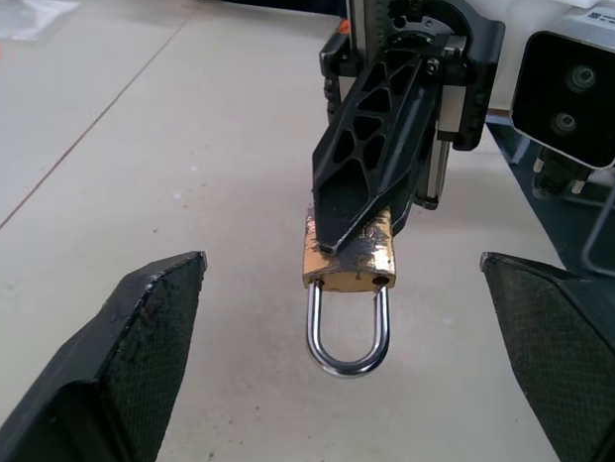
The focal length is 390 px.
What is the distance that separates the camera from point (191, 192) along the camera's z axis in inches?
11.39

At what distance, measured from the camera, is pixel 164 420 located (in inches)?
2.89

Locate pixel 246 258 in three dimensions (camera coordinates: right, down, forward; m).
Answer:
(-0.039, 0.017, 0.248)

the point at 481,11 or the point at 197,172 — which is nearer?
the point at 481,11

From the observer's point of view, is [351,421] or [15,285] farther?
[15,285]

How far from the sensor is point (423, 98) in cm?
12.3

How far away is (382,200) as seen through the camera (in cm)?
10.4

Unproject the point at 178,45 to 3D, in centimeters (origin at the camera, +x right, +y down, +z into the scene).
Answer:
(-16.2, -23.4, 49.0)

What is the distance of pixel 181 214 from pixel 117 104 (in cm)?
17.4

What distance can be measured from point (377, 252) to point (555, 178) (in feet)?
0.31

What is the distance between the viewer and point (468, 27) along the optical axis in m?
0.13

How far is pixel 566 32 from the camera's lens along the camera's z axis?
12.2 cm

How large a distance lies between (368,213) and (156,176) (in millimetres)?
239

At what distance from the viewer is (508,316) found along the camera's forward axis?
0.09 meters

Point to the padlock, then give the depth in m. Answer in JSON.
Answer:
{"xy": [349, 262], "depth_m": 0.099}

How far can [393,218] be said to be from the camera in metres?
0.11

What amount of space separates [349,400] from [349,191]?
4.86 inches

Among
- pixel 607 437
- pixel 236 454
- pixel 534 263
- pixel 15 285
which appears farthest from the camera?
pixel 15 285
